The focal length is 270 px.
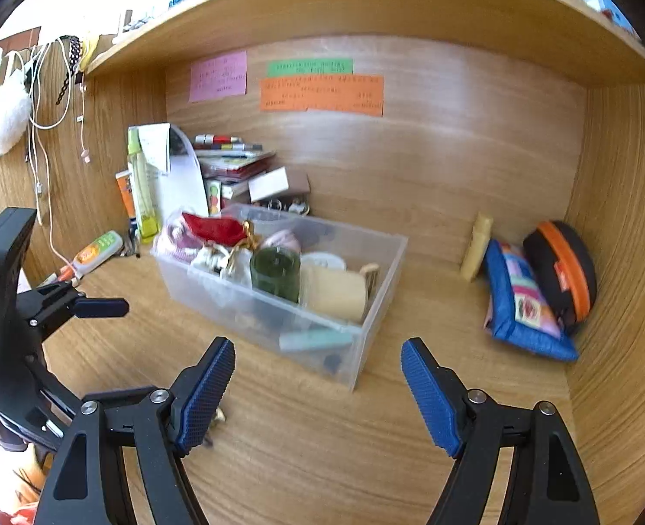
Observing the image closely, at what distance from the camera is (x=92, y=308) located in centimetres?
16.2

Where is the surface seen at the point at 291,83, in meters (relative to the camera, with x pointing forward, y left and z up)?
(0.361, 0.047, 0.290)

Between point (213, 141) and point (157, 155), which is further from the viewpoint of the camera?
point (213, 141)

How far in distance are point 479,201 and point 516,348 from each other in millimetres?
216

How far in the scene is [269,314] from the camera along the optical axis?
8.32 inches

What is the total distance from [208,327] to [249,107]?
374 millimetres

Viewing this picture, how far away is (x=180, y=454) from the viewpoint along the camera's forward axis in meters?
0.053

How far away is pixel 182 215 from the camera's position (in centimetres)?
27.6

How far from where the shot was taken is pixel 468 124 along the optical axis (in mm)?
299

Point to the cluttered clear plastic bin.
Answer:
[379,259]

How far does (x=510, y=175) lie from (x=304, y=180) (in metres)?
0.326

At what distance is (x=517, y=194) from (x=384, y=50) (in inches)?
11.14

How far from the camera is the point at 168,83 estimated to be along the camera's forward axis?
423 mm

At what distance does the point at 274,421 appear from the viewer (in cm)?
18.6

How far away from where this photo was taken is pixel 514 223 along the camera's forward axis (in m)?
0.331

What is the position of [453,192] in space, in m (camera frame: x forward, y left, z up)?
(0.356, -0.196, 0.106)

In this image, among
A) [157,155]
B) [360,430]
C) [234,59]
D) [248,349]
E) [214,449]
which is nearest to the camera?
[214,449]

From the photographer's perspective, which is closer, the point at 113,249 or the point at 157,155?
the point at 157,155
